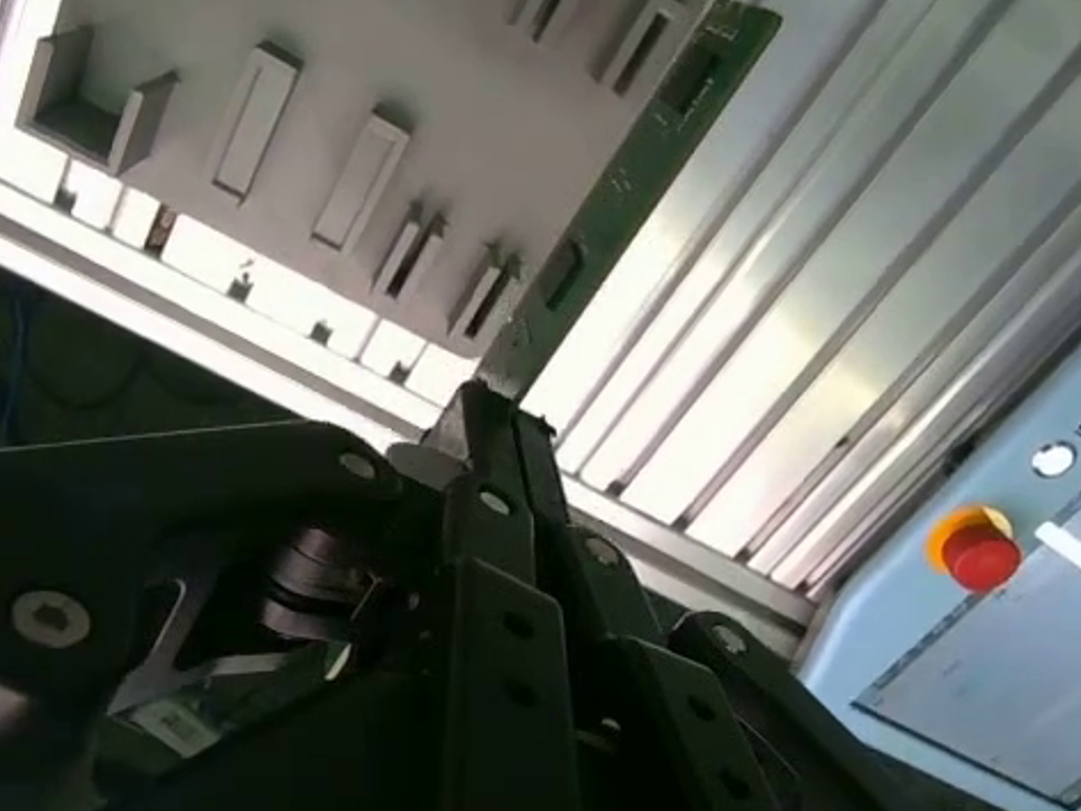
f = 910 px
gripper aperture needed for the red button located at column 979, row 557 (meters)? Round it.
about 0.03 m
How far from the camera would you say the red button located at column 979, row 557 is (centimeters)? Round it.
about 39 cm
